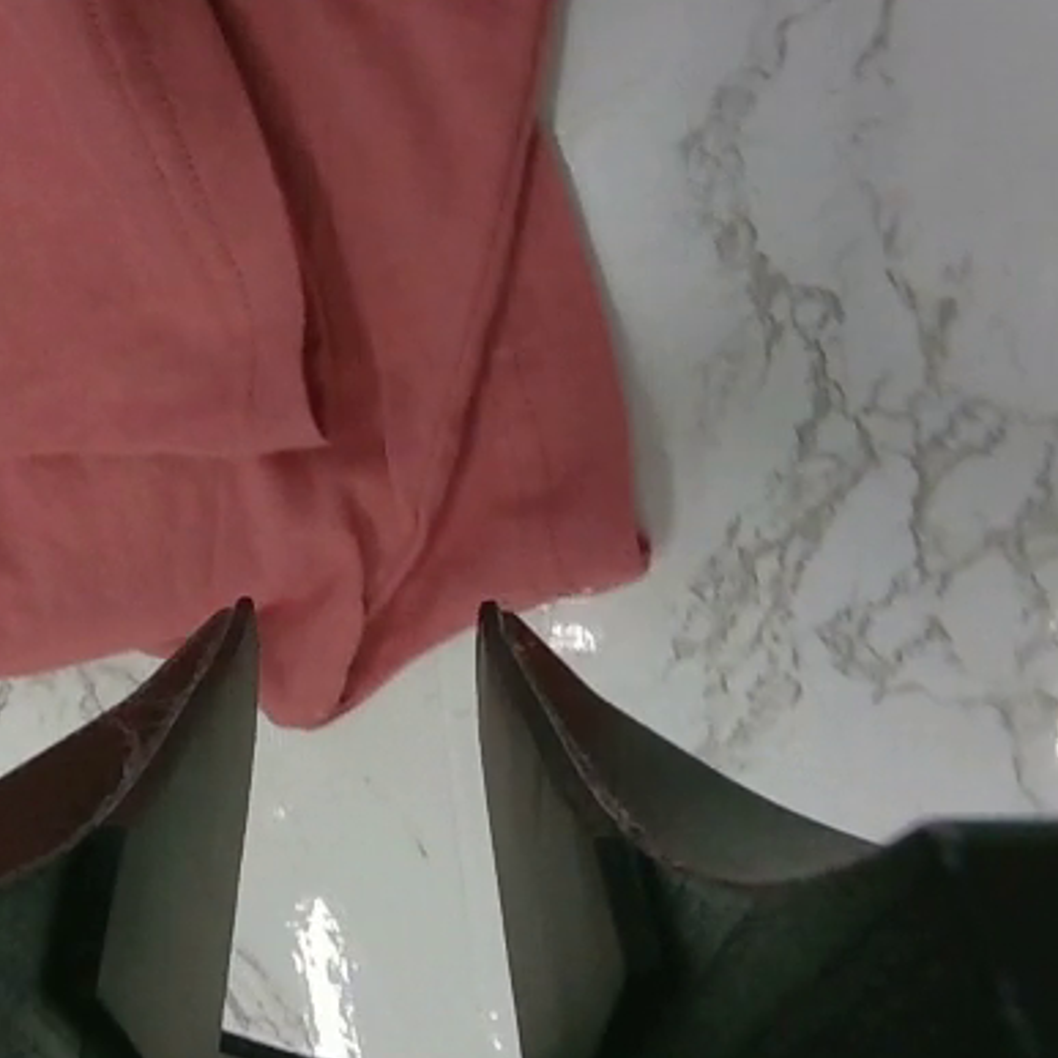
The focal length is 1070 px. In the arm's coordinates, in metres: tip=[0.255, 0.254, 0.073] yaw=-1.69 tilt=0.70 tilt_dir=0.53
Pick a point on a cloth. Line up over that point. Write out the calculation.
Cloth: pixel (58, 258)
Going straight down, the gripper lands at: (501, 513)
Error right in the picture ~ -0.090 m
Error up in the picture ~ 0.043 m
Picture right, in the arm's axes = (cos(yaw), sin(yaw)) = (cos(-1.69), sin(-1.69)) = (-0.119, -0.993)
Picture up, in the arm's axes = (-sin(yaw), cos(yaw)) = (0.993, -0.119)
Move = error right * picture right + error up * picture up = -0.090 * (-0.119, -0.993) + 0.043 * (0.993, -0.119) = (0.053, 0.084) m
New position = tip + move = (0.255, 0.254) + (0.053, 0.084) = (0.308, 0.338) m
Distance to move = sqrt(0.053**2 + 0.084**2) = 0.099 m
Already lined up (within 0.02 m)? 0.099 >= 0.02, so no
